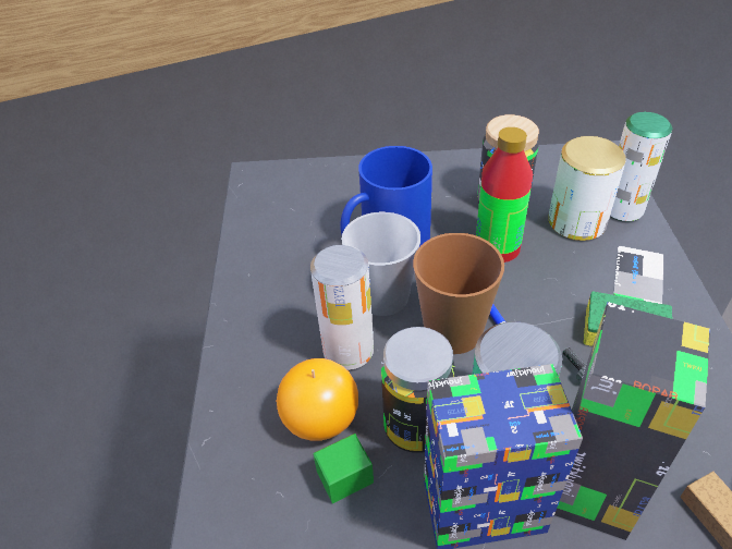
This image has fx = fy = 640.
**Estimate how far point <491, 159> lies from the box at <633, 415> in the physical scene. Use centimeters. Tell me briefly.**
My estimate is 35.6 cm.

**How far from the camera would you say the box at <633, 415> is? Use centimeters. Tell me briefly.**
Roughly 41.5 cm.

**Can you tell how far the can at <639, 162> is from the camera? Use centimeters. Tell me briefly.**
It's about 73.9 cm away.

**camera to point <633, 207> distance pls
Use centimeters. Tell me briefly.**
78.5 cm.

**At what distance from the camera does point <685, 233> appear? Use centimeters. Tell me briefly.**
It's roughly 197.5 cm from the lens.

